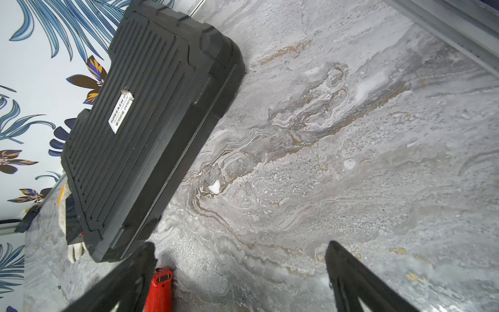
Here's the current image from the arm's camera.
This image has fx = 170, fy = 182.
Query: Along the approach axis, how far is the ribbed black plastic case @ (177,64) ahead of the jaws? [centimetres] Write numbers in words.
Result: Nineteen centimetres
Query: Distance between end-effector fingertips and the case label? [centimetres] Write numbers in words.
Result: Twenty-nine centimetres
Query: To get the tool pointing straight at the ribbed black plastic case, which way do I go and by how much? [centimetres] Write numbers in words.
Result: Left nine centimetres, then up eight centimetres
